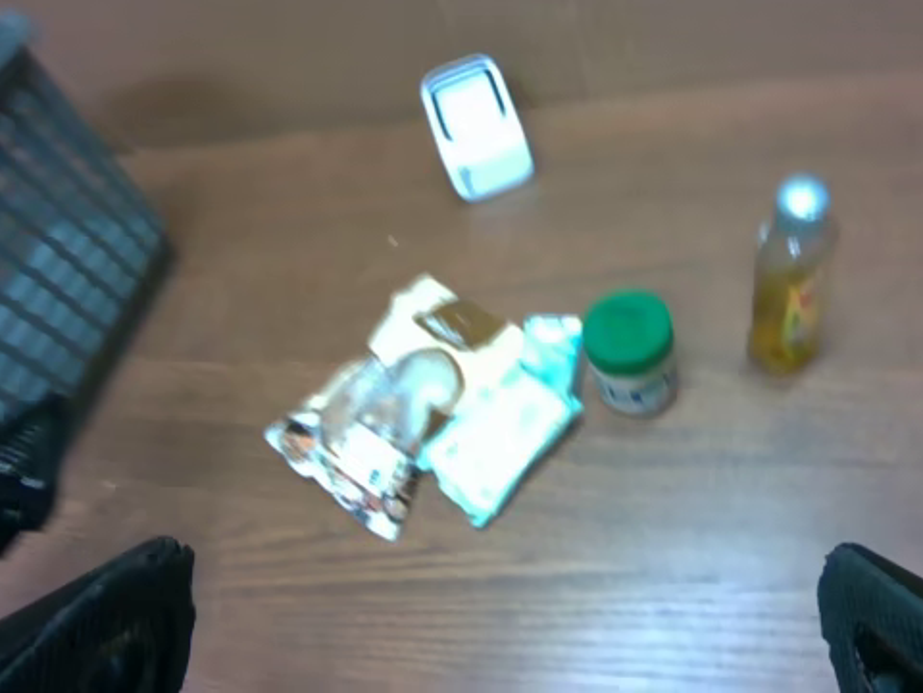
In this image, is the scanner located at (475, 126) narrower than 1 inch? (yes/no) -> No.
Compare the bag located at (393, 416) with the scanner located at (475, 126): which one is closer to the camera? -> the bag
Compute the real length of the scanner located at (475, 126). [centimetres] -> Approximately 15.0 centimetres.
